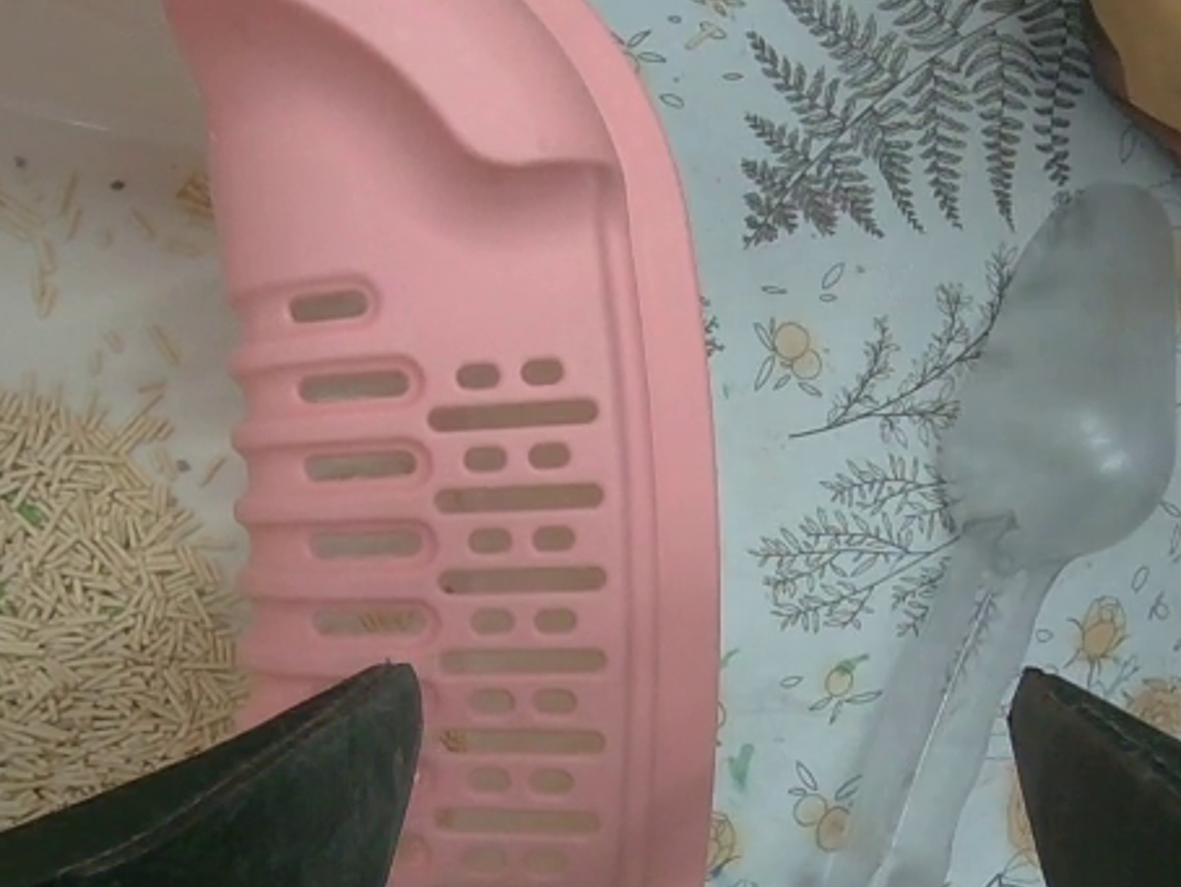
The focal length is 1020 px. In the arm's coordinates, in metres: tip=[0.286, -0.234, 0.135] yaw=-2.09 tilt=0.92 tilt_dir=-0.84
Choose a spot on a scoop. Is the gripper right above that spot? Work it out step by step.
Scoop: at (1054, 459)
Spot straight below the gripper: (663, 677)
Offset right in the picture: about 0.150 m
Offset up in the picture: about 0.049 m
Picture right, in the arm's axes = (cos(yaw), sin(yaw)) = (cos(-2.09), sin(-2.09)) = (-0.496, -0.868)
Picture up, in the arm's axes = (-sin(yaw), cos(yaw)) = (0.868, -0.496)
Move = offset right * picture right + offset up * picture up = 0.150 * (-0.496, -0.868) + 0.049 * (0.868, -0.496) = (-0.032, -0.155) m
New position = tip + move = (0.286, -0.234) + (-0.032, -0.155) = (0.254, -0.389) m
Distance to move = sqrt((-0.032)^2 + (-0.155)^2) = 0.158 m
Lined up (within 0.02 m)? 0.158 >= 0.02, so no
